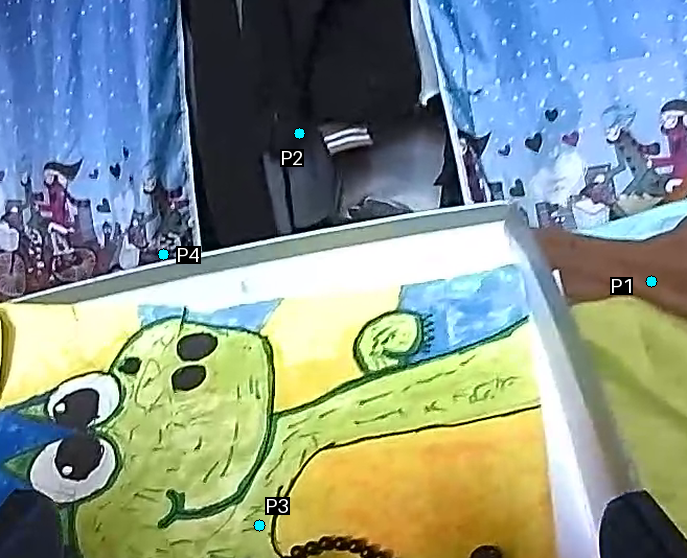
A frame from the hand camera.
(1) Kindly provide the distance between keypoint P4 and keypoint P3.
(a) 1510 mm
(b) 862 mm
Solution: (b)
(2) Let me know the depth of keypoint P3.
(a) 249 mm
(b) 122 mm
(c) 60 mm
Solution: (a)
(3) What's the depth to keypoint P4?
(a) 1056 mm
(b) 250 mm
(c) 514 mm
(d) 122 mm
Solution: (a)
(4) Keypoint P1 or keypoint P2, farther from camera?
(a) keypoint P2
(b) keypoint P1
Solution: (a)
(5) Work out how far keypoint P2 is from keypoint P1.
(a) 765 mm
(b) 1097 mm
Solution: (a)
